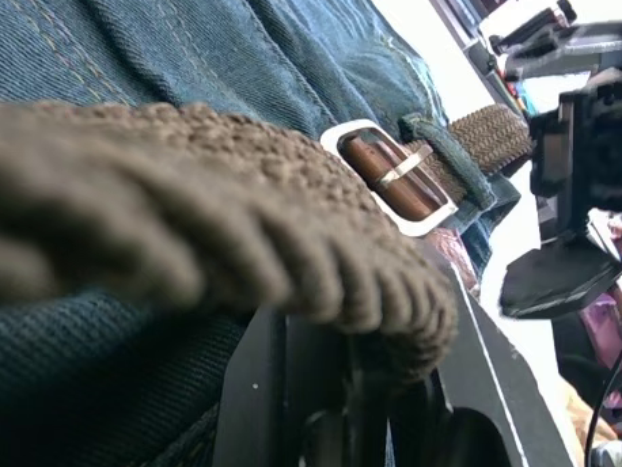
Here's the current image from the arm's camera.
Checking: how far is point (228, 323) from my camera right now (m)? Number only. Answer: 0.100
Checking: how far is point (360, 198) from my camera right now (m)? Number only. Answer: 0.065
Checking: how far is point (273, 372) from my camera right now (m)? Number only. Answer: 0.064
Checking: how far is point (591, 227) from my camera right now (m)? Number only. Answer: 0.223
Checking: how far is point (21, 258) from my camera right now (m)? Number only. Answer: 0.044
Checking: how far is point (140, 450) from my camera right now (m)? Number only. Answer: 0.079
